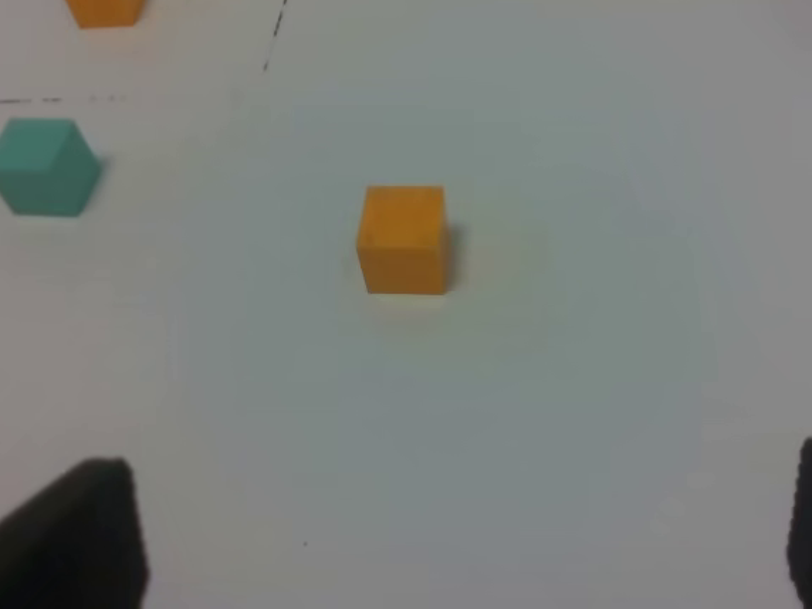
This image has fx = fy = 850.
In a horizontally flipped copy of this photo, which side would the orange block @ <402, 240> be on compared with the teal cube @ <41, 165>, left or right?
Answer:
left
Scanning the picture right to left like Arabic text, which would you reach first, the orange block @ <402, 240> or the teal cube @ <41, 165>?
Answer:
the orange block
